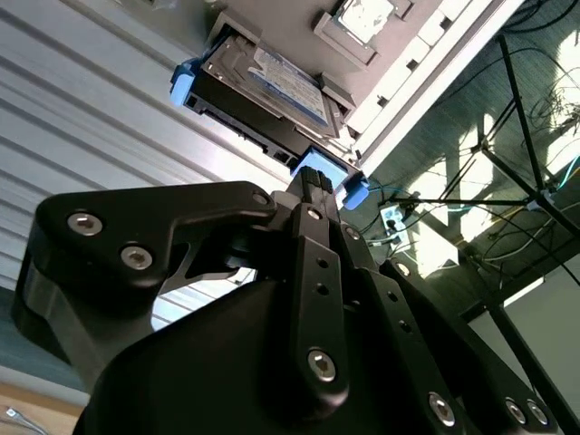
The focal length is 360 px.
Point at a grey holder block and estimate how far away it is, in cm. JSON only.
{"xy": [361, 54], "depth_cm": 29.7}
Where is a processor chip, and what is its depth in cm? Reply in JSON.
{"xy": [363, 17], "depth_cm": 27.9}
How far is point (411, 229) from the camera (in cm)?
140.8
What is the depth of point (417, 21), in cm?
29.0
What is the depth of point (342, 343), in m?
0.07
